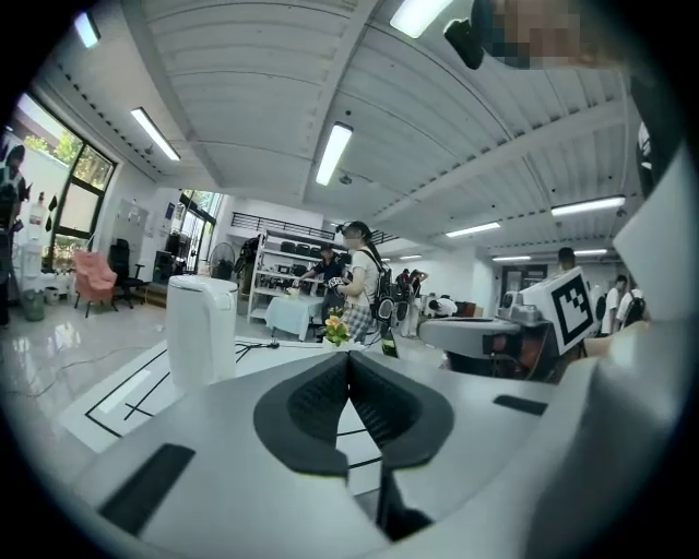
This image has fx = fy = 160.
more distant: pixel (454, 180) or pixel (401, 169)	Pixel (401, 169).
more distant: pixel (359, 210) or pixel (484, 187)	Pixel (359, 210).
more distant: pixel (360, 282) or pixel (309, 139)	Pixel (309, 139).
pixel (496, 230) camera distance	3.02 metres.
